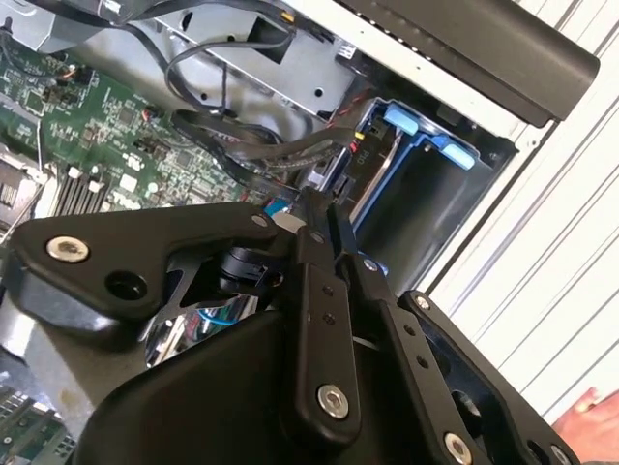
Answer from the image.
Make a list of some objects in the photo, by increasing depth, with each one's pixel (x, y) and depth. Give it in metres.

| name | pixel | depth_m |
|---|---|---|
| blue drive bracket | [465, 157] | 0.180 |
| black cable | [295, 164] | 0.197 |
| black cable | [200, 47] | 0.231 |
| black cable | [174, 81] | 0.327 |
| green circuit board | [94, 124] | 0.333 |

